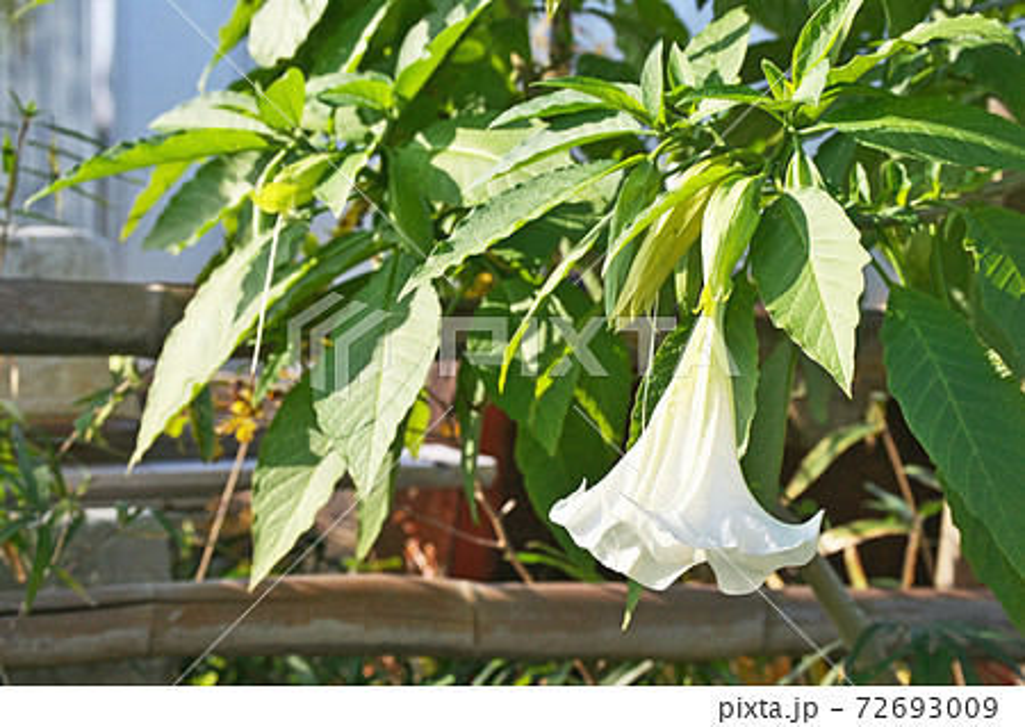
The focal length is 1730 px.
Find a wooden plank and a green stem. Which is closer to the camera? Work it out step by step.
Wooden plank: pixel (215, 477), depth: about 184.8 cm
Green stem: pixel (843, 611), depth: about 151.1 cm
Depths: 151.1 < 184.8
Answer: green stem
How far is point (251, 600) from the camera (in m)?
1.542
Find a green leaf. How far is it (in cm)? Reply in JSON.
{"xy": [208, 333], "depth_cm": 119.1}
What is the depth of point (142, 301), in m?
1.373
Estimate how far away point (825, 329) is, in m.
0.940
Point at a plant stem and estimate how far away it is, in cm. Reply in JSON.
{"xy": [222, 511], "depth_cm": 178.3}
